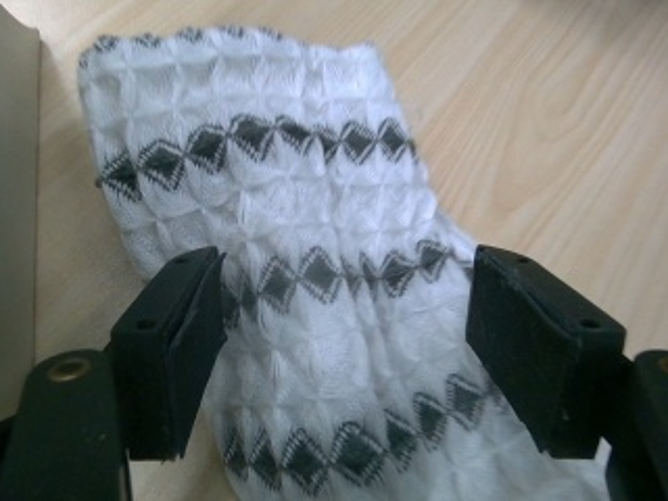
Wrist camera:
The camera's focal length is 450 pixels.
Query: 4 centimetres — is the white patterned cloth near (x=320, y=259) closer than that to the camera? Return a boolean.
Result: false
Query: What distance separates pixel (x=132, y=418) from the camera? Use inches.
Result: 2.6 inches.
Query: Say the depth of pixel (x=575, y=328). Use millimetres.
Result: 70 millimetres from the camera.
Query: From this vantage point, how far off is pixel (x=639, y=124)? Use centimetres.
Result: Maybe 18.1 centimetres.
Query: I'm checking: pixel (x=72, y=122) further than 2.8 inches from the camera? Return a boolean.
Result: true
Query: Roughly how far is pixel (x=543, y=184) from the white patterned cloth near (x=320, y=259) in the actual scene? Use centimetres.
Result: About 9.8 centimetres apart.
